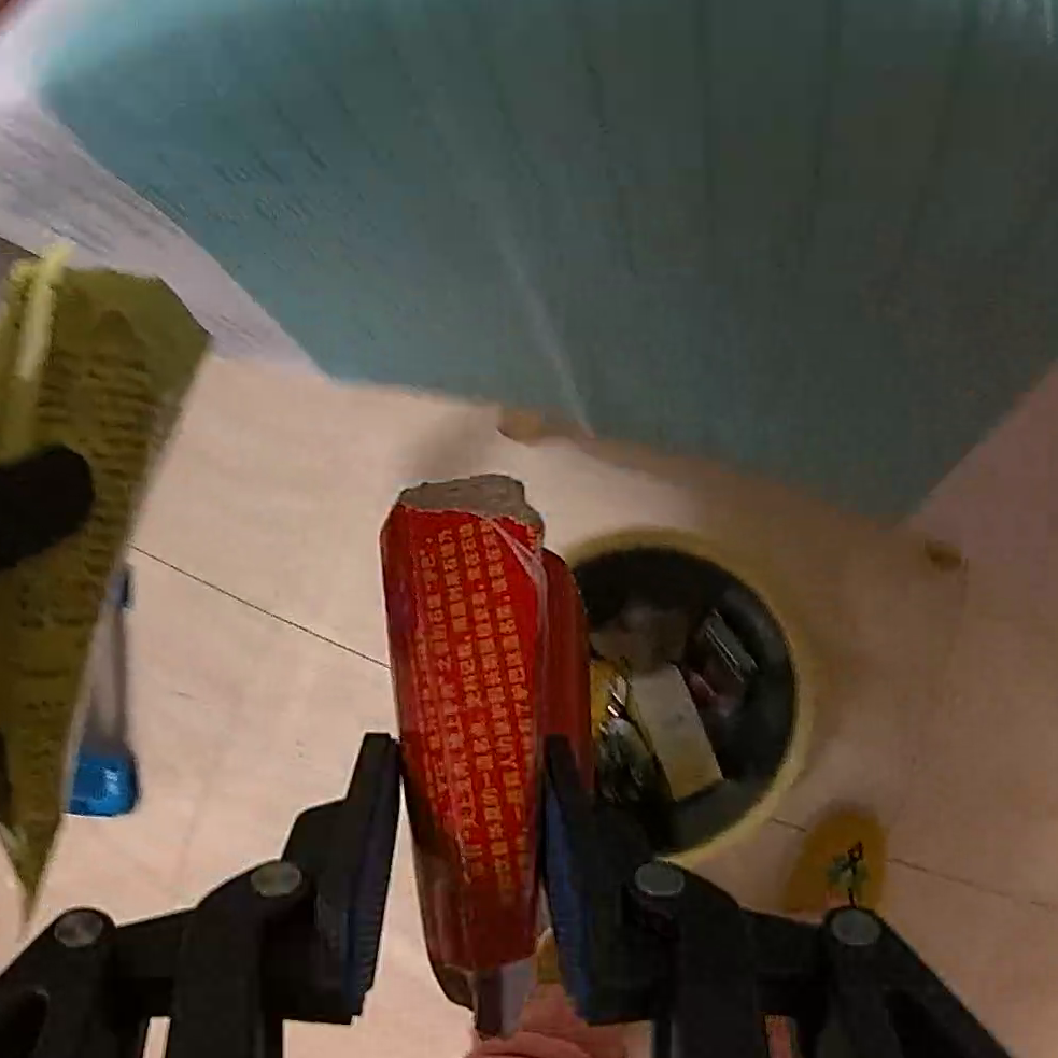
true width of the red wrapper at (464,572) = 2.3 centimeters.
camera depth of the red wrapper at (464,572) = 10.9 centimeters.
